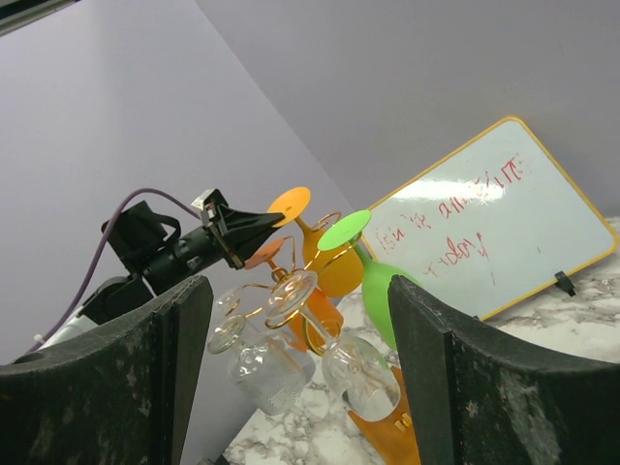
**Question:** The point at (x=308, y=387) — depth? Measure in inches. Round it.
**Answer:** Close to 33 in.

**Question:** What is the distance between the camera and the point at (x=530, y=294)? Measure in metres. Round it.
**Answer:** It's 0.62 m away.

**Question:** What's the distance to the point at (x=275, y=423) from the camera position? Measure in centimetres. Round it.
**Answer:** Roughly 80 cm.

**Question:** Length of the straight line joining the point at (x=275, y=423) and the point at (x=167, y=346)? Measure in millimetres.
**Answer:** That's roughly 791 mm.

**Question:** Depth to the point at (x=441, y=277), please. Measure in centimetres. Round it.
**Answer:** Around 68 cm.

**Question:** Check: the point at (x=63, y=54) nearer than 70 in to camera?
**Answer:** Yes.

